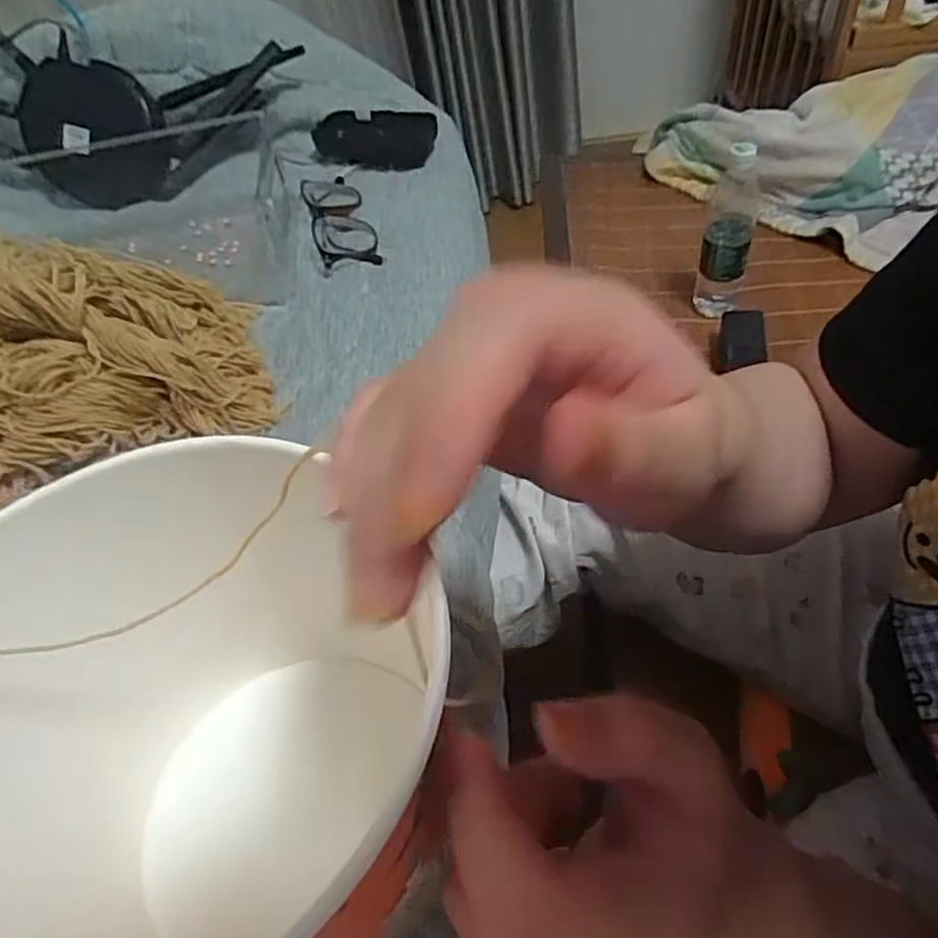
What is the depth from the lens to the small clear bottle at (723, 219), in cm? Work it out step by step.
Opposite edges: (748, 141), (710, 319)
Actual size across the line of sight ≈ 25.1 cm
Size in pixels = sqrt((748 - 710)^2 + (319 - 141)^2) = 182 px
Focal length ≈ 670 px
Distance = focal length * actual size / size in pixels = 670 * 25.1 / 182 = 92.4 cm
